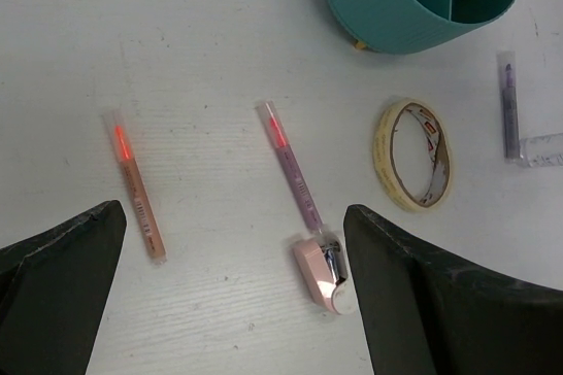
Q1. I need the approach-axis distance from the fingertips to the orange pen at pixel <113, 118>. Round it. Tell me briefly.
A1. 14 cm along the approach axis.

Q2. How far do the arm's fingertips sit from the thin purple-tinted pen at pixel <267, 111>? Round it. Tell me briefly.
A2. Around 20 cm to the thin purple-tinted pen at pixel <267, 111>.

